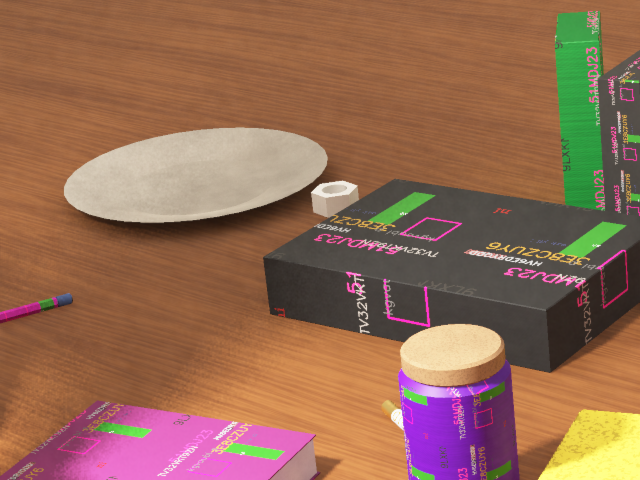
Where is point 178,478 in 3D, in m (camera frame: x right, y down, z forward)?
(-0.098, 0.164, 1.423)

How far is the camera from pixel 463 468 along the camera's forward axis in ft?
4.420

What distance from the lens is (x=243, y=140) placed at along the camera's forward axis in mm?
2129

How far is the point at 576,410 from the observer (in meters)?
1.521

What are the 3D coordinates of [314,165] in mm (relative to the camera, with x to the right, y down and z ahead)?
(-5, -73, 2027)

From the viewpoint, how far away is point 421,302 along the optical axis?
1635mm

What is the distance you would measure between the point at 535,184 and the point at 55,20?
0.952m

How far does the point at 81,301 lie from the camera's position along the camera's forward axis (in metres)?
1.813

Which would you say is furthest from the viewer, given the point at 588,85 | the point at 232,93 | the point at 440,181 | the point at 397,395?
the point at 232,93

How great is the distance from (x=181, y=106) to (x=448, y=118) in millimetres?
320

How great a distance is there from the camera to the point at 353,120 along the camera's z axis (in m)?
2.194

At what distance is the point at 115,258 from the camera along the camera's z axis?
189.9cm

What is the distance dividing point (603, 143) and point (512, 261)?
151mm

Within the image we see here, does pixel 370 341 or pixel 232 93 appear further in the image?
pixel 232 93

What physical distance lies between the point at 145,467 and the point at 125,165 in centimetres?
70.4

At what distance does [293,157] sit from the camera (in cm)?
206.9

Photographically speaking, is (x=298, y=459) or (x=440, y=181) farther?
(x=440, y=181)
